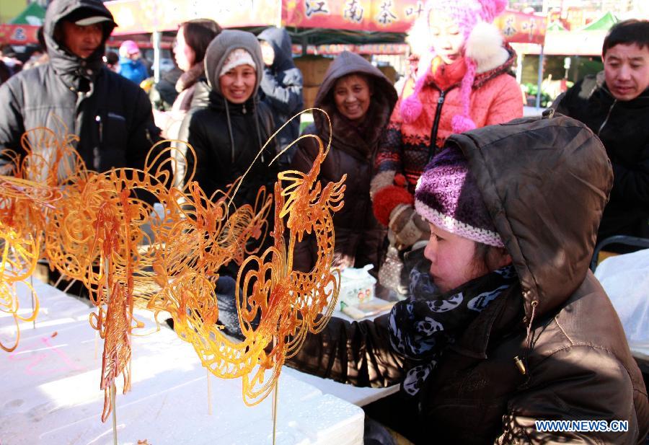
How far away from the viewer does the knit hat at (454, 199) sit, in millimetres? It's roughly 1543 mm from the lens.
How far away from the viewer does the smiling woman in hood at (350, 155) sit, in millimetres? It's roughly 3031 mm from the lens.
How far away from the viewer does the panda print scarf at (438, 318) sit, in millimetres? It's roughly 1616 mm from the lens.
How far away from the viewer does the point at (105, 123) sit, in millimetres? It's roughly 2708 mm from the lens.
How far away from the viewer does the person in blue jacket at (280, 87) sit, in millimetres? It's roughly 4346 mm from the lens.
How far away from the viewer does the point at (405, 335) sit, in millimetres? It's roughly 1687 mm from the lens.
